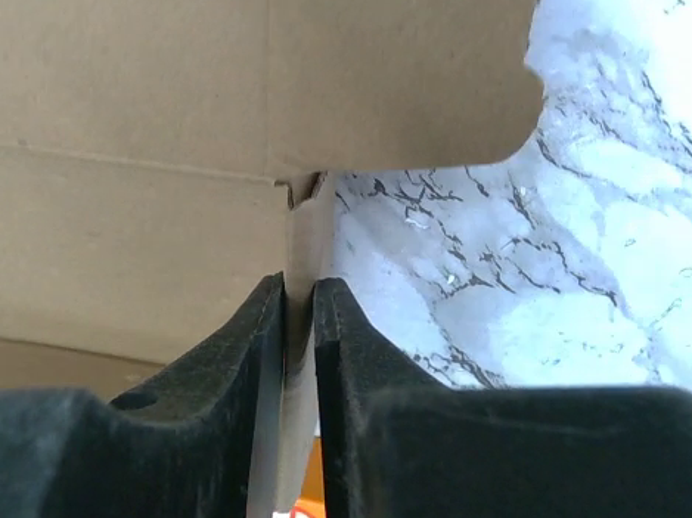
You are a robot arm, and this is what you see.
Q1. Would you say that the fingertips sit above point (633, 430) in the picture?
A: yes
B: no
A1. A: yes

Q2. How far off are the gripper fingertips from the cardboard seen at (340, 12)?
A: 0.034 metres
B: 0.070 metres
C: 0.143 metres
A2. B: 0.070 metres

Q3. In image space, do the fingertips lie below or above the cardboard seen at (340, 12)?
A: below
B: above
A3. A: below

